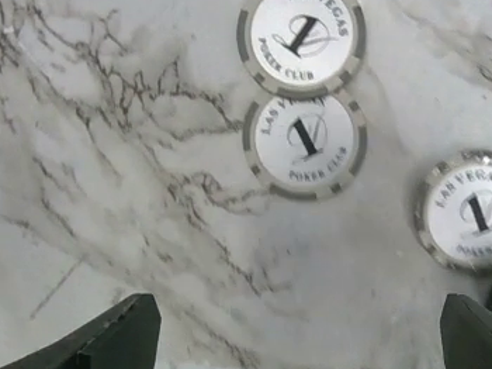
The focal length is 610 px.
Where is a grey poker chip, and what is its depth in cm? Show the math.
Pixel: (301, 19)
Endpoints: (238, 33), (366, 33)
Size in pixels = 366 − 238 = 128 px
Actual size ≈ 4.0 cm
Distance from the camera = focal length × actual size ÷ size in pixels = 610 × 4.0 ÷ 128 = 19.1 cm
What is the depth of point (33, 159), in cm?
20.3
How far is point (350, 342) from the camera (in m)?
0.211
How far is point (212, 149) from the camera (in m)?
0.200
